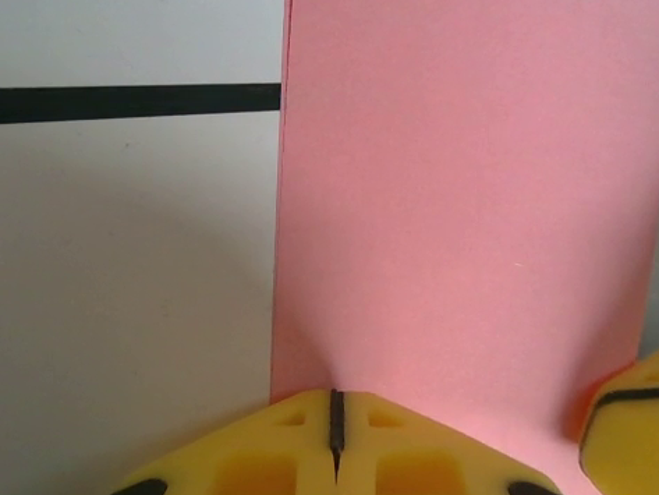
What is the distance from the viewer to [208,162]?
0.076m

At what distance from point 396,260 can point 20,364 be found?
60 millimetres

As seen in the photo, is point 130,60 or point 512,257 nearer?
point 130,60

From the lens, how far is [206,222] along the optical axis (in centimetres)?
7.8

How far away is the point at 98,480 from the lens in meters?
0.076

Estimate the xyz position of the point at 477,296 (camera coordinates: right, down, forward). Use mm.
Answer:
(30, 10, 112)

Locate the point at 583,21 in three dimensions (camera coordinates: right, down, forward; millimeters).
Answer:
(56, -50, 118)

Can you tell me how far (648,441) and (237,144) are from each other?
86 millimetres

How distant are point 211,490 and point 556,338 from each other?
9.3 cm

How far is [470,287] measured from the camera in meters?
0.110

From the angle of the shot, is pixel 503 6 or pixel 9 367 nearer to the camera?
pixel 9 367

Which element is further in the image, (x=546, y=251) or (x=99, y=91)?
(x=546, y=251)

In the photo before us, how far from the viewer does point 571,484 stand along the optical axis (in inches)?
5.89

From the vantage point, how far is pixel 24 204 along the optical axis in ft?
0.210

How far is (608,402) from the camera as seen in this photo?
0.107 metres

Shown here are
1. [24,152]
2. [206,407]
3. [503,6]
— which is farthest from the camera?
[503,6]

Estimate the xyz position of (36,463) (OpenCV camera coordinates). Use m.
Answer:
(-0.037, 0.027, 0.071)

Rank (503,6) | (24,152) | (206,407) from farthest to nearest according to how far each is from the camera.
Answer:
1. (503,6)
2. (206,407)
3. (24,152)

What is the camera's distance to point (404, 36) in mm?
91

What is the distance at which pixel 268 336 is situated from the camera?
0.286ft

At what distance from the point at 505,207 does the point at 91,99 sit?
80mm
